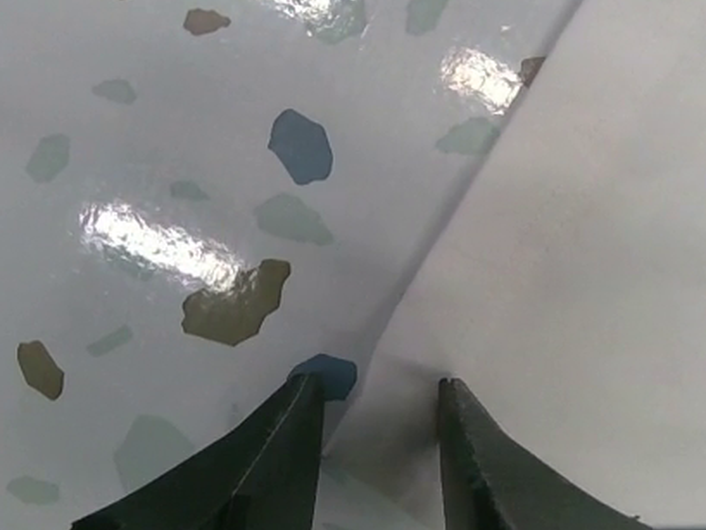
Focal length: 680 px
Operator: Tell me how far into the scene point (106, 94) sits, measured from the camera.
Robot: around 14.2 centimeters
Operator: distance from camera to point (625, 434)?
Robot: around 15.2 centimeters
Operator: Need depth of point (582, 465) from the camera.
Robot: around 15.4 centimeters
